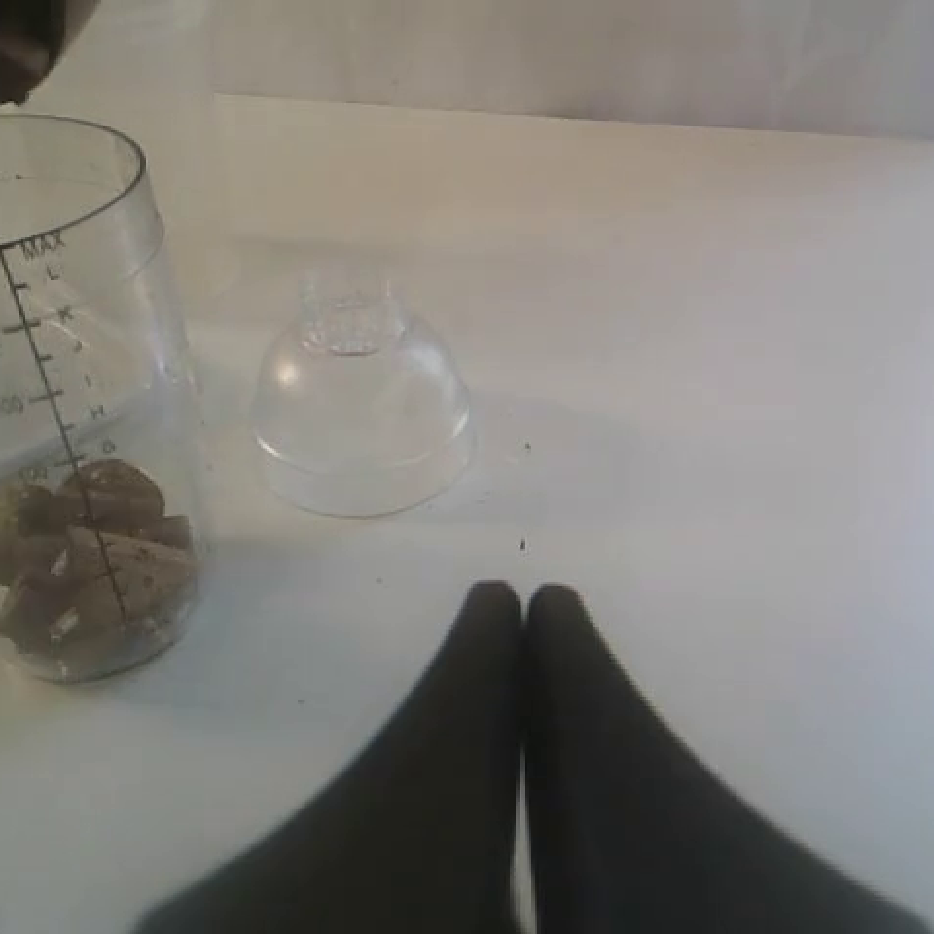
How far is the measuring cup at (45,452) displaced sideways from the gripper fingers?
Left 4.6 inches.
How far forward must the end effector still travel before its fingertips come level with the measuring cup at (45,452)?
4.9 inches.
